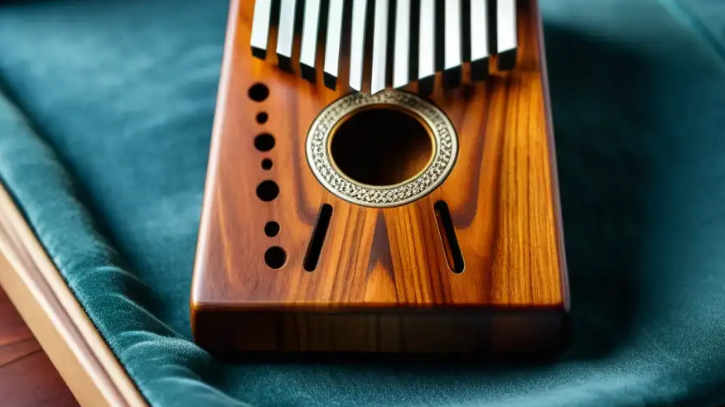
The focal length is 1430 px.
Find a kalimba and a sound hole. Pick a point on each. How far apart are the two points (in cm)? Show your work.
Kalimba: at (381, 138), depth ≈ 51.6 cm
Sound hole: at (381, 146), depth ≈ 51.6 cm
Gap across the image ≈ 0.3 cm
Depth gap = 51.6 - 51.6 = 0.0 cm
Straight-line distance = sqrt(gap across the image^2 + depth gap^2) = sqrt(0.3^2 + 0.0^2) = 0.3 cm
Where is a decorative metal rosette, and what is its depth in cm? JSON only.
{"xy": [388, 192], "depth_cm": 48.5}
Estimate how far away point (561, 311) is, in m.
0.462
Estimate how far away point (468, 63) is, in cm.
52.0
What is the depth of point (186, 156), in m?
0.551
